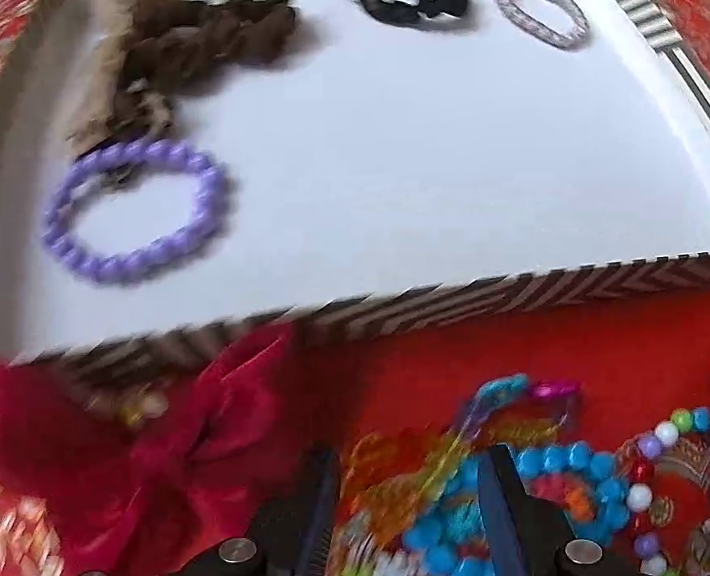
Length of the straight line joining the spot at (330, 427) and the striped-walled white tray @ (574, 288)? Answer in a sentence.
The real-world distance between the spot at (330, 427) and the striped-walled white tray @ (574, 288) is approximately 88 mm.
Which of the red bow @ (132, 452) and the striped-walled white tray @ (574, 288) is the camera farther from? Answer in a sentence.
Of the red bow @ (132, 452) and the striped-walled white tray @ (574, 288), the more distant from the viewpoint is the striped-walled white tray.
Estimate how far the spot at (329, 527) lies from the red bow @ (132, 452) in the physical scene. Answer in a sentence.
The spot at (329, 527) lies at a distance from the red bow @ (132, 452) of about 62 mm.
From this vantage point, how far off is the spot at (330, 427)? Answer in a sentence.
Relative to the camera, the spot at (330, 427) sits at a depth of 148 mm.
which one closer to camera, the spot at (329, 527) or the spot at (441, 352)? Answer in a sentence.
Comparing the spot at (329, 527) and the spot at (441, 352), the smaller distance from the camera belongs to the spot at (329, 527).
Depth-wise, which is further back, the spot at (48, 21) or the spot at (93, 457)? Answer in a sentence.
Measured from the camera, the farther of the spot at (48, 21) and the spot at (93, 457) is the spot at (48, 21).
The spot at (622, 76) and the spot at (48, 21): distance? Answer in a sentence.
Measured point to point, the spot at (622, 76) and the spot at (48, 21) are 310 mm apart.
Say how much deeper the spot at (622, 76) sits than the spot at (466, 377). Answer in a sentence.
Depth-wise, the spot at (622, 76) exceeds the spot at (466, 377) by 71 mm.
